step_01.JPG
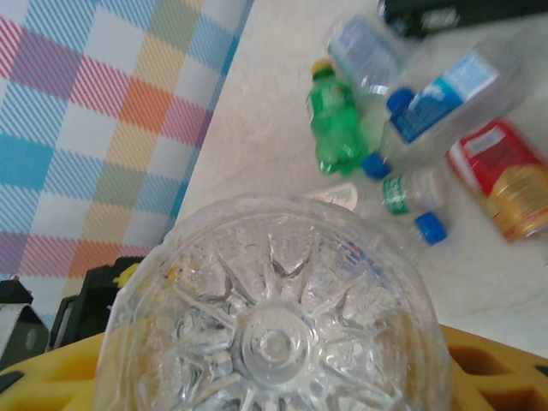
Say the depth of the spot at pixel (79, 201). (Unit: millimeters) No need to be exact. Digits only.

662

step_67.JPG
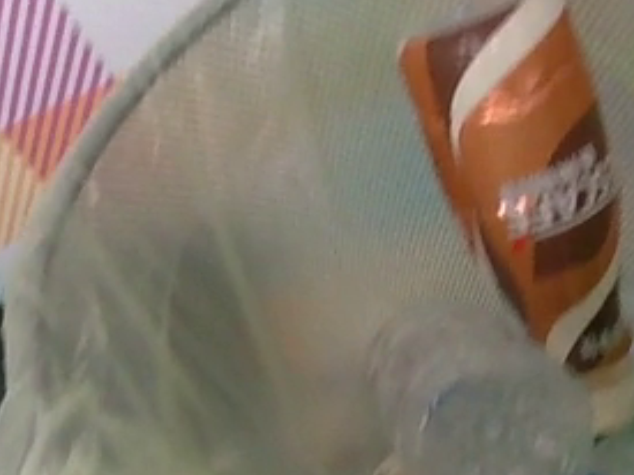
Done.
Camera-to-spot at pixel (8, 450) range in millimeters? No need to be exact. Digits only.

218

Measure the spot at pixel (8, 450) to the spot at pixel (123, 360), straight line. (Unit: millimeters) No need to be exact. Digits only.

50

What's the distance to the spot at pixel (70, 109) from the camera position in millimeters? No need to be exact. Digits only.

566

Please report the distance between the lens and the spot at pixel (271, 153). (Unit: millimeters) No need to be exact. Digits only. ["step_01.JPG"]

550

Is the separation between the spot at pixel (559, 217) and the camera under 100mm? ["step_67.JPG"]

No

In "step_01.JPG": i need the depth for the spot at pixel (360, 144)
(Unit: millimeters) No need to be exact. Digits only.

384

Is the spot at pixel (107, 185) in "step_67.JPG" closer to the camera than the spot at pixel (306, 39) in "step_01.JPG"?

Yes

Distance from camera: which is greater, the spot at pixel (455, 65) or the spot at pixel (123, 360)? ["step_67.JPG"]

spot at pixel (455, 65)

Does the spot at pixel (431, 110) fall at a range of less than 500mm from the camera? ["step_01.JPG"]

Yes

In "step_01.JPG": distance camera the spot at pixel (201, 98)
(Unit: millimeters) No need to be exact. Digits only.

746

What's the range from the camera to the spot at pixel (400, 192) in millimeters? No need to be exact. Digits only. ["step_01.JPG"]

328

